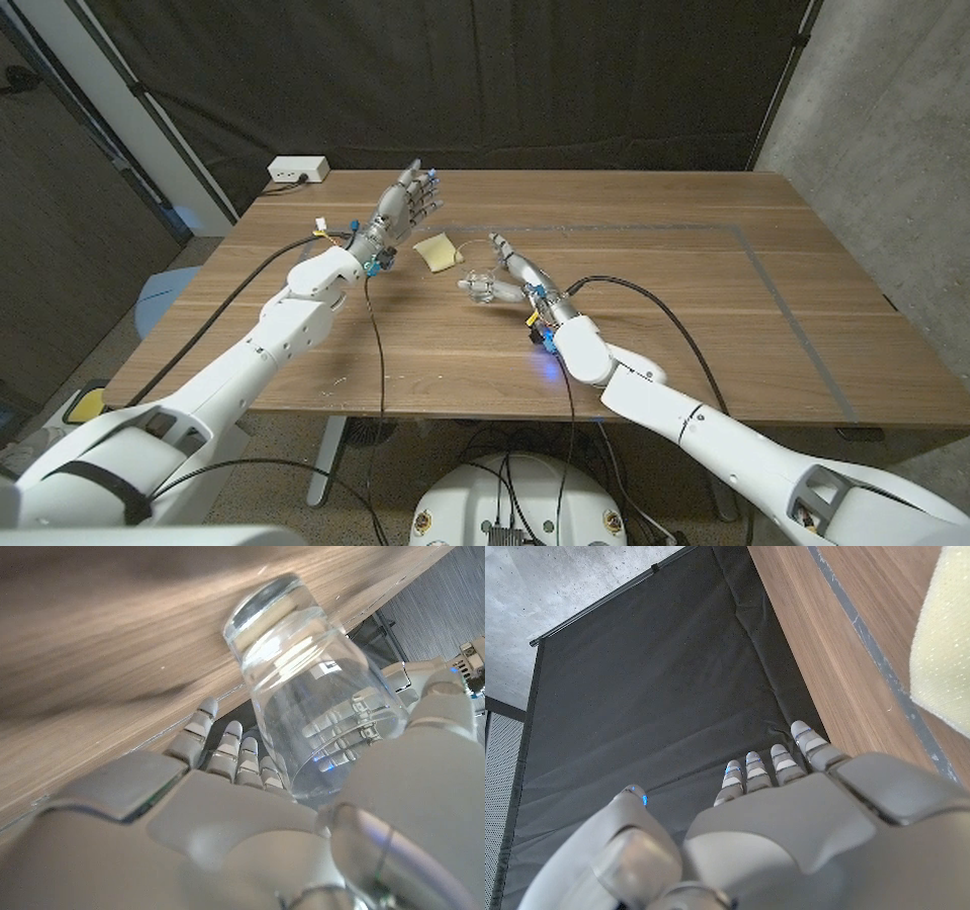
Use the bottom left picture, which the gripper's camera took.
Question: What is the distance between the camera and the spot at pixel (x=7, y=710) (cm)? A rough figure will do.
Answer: The camera is separated from the spot at pixel (x=7, y=710) by 10 centimetres.

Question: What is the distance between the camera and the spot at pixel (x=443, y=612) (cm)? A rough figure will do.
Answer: The camera is separated from the spot at pixel (x=443, y=612) by 151 centimetres.

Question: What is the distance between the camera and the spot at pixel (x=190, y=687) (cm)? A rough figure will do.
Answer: The camera is separated from the spot at pixel (x=190, y=687) by 21 centimetres.

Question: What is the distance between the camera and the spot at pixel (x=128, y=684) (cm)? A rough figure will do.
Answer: The camera is separated from the spot at pixel (x=128, y=684) by 14 centimetres.

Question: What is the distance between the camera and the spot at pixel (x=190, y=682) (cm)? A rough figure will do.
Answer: The camera is separated from the spot at pixel (x=190, y=682) by 20 centimetres.

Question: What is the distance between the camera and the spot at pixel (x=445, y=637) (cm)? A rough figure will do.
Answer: The camera is separated from the spot at pixel (x=445, y=637) by 158 centimetres.

